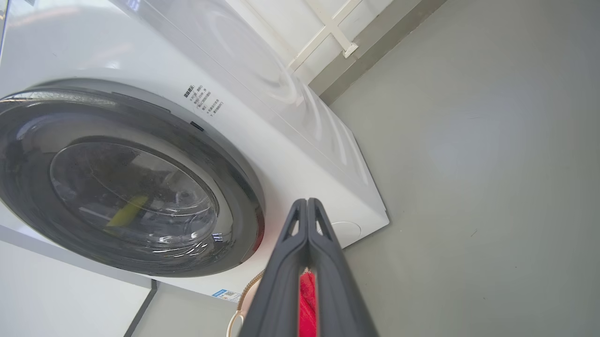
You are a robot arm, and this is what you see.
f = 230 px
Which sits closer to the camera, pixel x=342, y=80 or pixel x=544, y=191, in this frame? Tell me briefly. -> Pixel x=544, y=191 is in front.
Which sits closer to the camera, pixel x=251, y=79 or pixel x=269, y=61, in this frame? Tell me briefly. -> Pixel x=251, y=79 is in front.
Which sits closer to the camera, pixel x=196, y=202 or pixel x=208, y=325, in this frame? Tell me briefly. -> Pixel x=196, y=202 is in front.
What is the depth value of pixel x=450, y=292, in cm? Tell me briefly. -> 37 cm, roughly.
